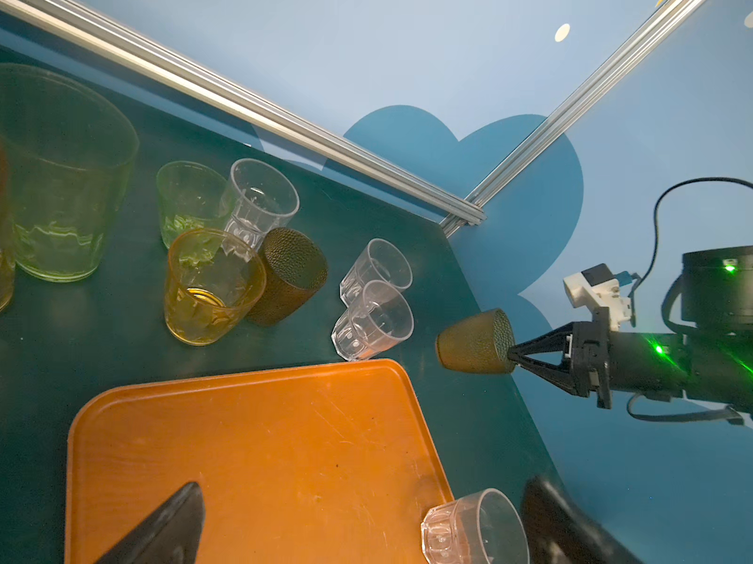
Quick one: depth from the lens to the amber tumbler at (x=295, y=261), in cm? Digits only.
33.1

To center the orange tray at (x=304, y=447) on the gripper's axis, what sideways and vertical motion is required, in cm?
5.9 to the left, then 18.7 down

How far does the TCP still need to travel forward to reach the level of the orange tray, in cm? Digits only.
18.1

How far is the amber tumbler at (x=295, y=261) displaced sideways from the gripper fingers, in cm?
6.7 to the left

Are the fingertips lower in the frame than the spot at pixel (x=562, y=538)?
no

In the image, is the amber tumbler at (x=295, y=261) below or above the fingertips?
above

